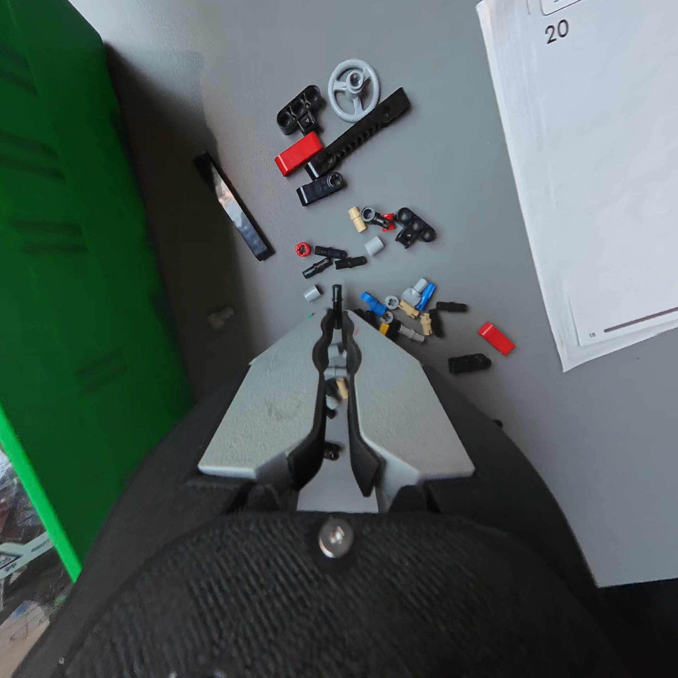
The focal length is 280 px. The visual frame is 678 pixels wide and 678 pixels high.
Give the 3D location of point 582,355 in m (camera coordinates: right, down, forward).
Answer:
(0.148, 0.010, 0.173)

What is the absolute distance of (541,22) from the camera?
0.407 ft

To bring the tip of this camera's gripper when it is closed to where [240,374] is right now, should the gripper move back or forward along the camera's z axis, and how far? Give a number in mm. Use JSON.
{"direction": "back", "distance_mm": 61}

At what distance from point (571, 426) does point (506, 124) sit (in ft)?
0.61

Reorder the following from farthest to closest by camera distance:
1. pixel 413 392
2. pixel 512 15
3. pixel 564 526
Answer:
1. pixel 512 15
2. pixel 413 392
3. pixel 564 526

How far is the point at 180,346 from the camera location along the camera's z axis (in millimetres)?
170

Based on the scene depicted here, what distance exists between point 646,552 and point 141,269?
406mm

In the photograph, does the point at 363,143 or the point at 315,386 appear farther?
the point at 363,143

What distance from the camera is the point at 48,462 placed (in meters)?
0.08

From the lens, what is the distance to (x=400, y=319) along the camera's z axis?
0.17 metres

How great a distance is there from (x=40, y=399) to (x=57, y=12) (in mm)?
135

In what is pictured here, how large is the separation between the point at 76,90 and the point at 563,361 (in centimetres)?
26.7

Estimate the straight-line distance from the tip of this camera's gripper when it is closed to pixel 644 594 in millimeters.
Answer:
438

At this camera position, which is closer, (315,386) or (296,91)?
(315,386)

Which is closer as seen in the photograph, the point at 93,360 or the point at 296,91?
the point at 93,360

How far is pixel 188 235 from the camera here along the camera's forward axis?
0.15 meters

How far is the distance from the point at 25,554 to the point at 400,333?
197mm

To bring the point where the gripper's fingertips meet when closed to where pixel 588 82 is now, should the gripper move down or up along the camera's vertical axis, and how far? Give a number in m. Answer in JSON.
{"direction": "up", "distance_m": 0.103}

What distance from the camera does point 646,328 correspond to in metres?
0.17

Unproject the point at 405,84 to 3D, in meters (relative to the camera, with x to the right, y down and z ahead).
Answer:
(0.031, -0.118, 0.132)

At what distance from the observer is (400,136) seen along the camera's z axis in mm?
138

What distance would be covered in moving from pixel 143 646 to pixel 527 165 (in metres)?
0.20

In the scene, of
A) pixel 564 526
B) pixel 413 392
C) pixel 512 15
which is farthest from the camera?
pixel 512 15

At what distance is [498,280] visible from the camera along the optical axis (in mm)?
161

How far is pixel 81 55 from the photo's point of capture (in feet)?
0.36

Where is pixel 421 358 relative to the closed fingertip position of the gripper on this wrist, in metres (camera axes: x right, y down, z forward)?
(0.051, 0.027, 0.023)

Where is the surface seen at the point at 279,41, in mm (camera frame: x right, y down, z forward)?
(-27, -132, 127)
